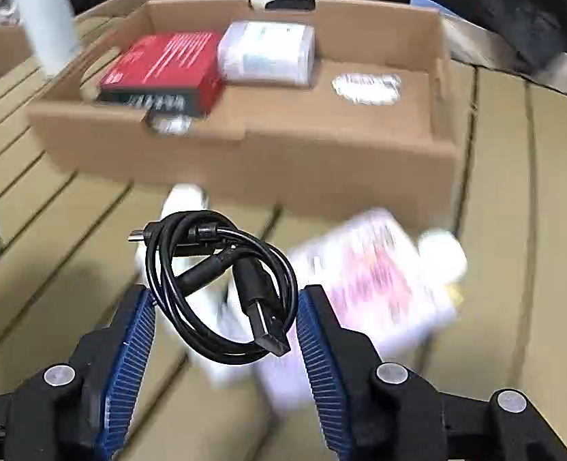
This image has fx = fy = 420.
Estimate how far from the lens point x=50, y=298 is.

It's 24.3 centimeters away.

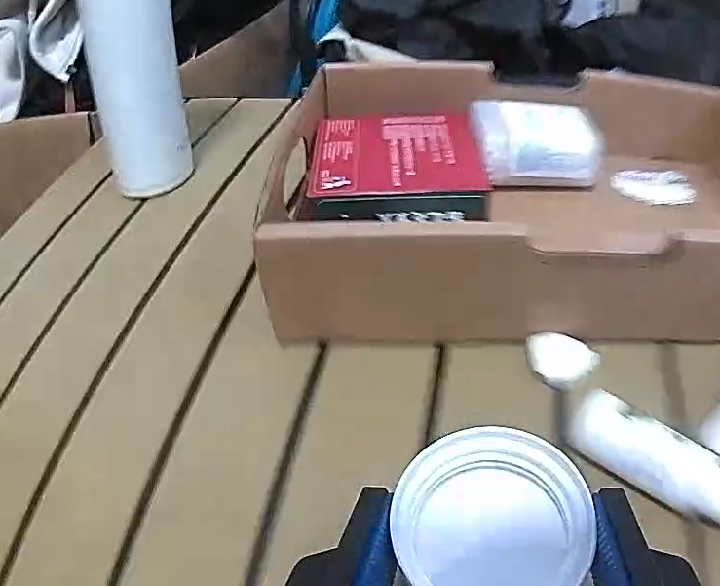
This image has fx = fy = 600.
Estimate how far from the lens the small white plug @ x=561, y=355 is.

It's 27.2 centimeters away.

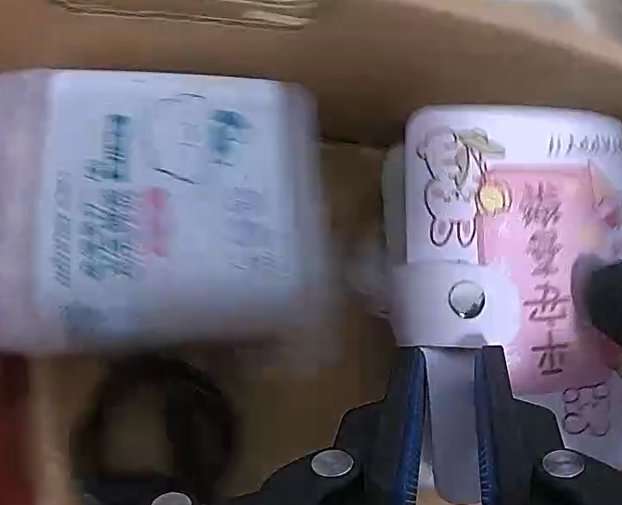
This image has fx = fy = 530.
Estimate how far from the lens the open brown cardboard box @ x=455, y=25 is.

It's 11.7 centimeters away.

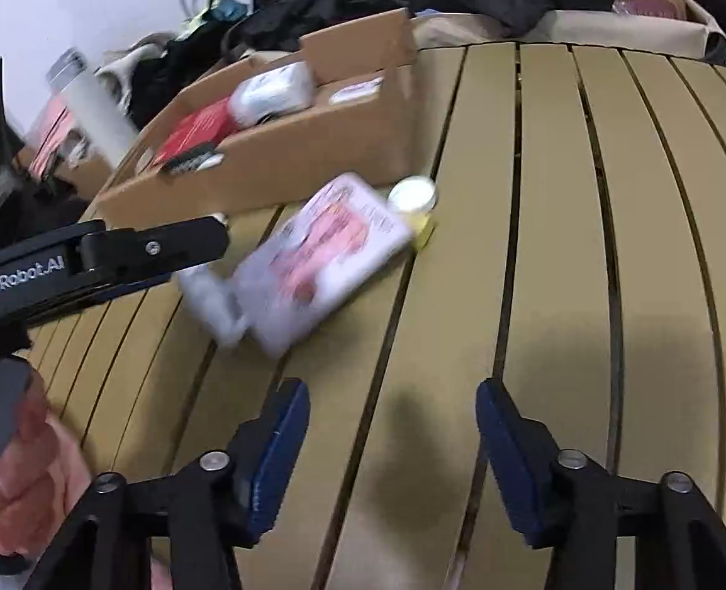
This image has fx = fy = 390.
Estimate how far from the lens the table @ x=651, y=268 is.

It's 16.6 centimeters away.

